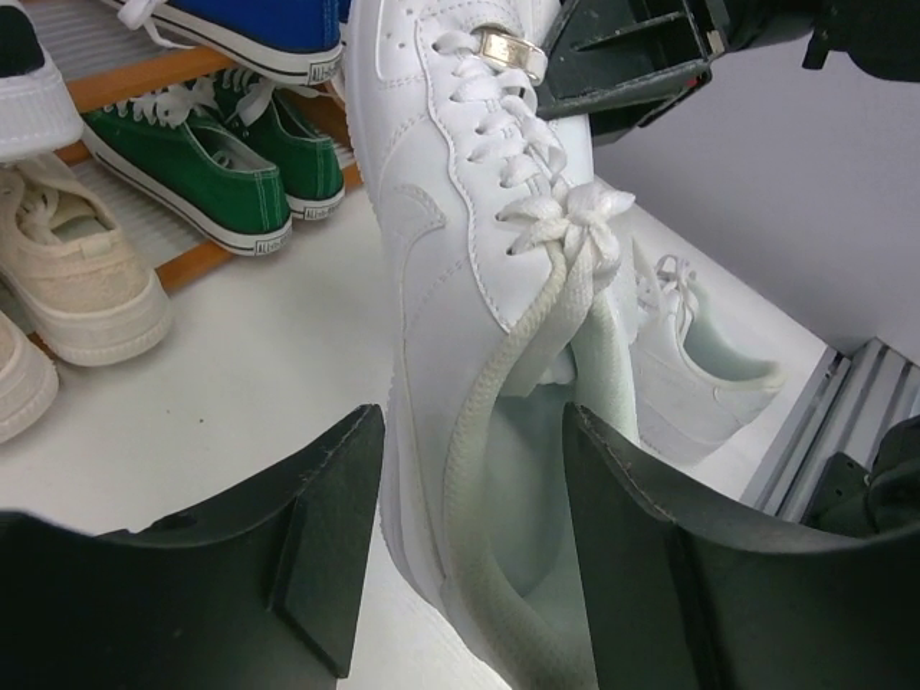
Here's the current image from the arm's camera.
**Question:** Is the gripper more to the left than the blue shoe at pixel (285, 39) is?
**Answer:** No

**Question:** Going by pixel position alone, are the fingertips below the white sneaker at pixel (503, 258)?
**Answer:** Yes

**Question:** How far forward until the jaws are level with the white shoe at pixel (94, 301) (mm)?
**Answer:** 160

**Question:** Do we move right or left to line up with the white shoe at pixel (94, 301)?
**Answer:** left

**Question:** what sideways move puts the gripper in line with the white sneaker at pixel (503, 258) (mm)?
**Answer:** 8 right

